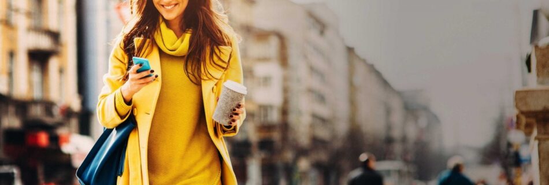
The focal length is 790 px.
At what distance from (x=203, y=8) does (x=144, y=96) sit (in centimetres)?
34

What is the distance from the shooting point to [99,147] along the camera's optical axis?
2.36 meters

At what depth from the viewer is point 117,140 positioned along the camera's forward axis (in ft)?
7.54

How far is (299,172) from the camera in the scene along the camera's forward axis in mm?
39938

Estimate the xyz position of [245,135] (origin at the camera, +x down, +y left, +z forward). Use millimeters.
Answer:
(2024, 1372, 37094)

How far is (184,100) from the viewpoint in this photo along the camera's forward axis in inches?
91.8

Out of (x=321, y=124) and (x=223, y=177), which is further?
(x=321, y=124)

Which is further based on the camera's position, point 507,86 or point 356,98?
point 356,98

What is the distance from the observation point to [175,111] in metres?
2.32

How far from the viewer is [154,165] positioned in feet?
7.67

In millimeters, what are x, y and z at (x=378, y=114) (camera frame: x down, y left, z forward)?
(1785, -8323, 63312)

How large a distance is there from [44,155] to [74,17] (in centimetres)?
454

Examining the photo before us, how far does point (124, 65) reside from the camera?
2369 mm

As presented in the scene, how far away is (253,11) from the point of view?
119ft

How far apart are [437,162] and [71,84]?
57601 millimetres

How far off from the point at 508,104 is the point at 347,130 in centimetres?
1081

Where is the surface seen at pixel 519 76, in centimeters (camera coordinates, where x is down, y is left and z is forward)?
(-28, -409, 1320)

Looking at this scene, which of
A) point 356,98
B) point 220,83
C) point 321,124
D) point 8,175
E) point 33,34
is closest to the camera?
point 220,83

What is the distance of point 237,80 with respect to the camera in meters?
2.41

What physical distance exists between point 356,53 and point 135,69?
46.9m

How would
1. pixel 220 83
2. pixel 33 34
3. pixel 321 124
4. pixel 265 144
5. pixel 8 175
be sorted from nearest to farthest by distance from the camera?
pixel 220 83, pixel 8 175, pixel 33 34, pixel 265 144, pixel 321 124

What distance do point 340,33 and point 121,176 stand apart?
45.7 metres
